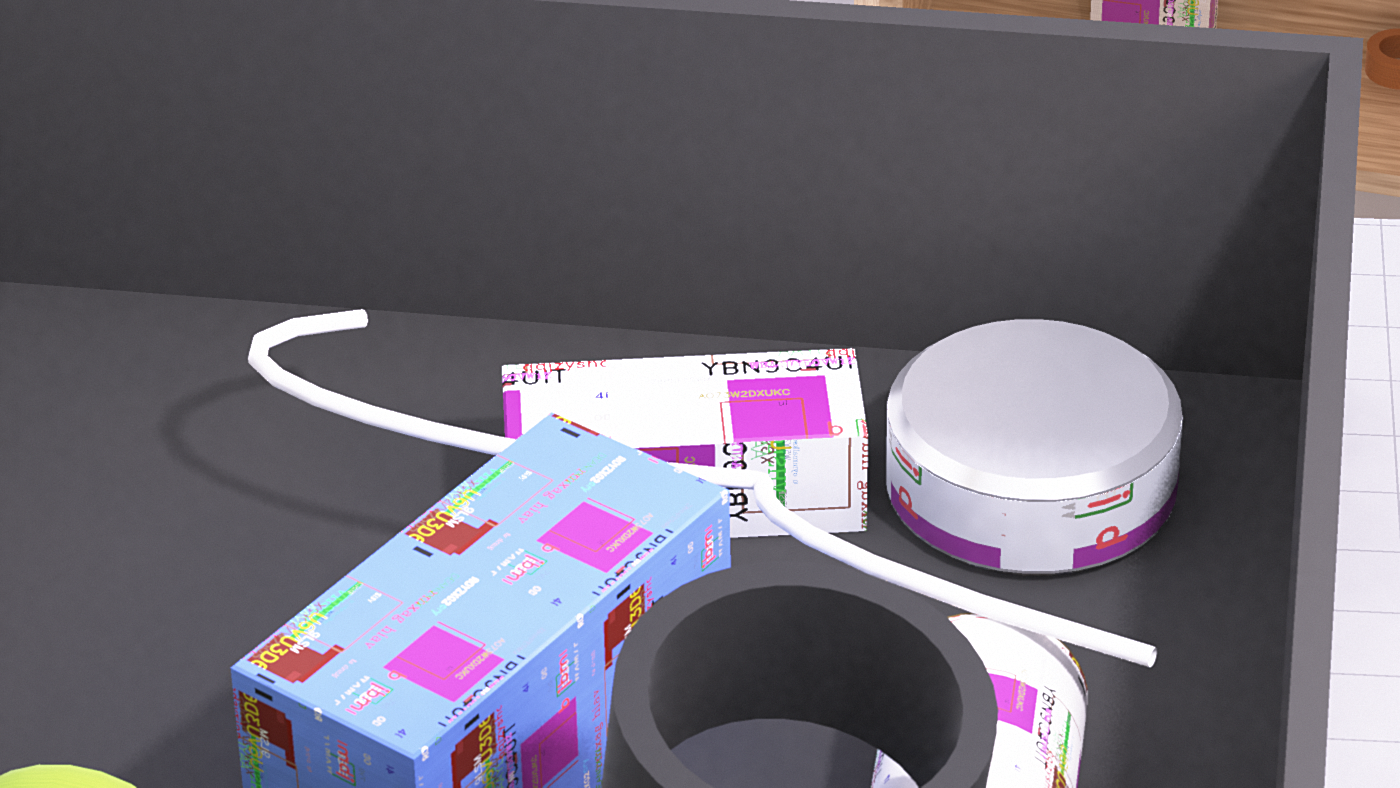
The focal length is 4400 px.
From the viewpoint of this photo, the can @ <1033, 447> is 1.3 metres away.
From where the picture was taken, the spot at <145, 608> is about 1.3 metres away.
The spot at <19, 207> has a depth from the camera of 1.4 metres.
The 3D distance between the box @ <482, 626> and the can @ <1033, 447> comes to 0.2 metres.
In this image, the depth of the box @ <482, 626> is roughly 1.1 metres.
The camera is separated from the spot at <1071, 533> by 1.2 metres.
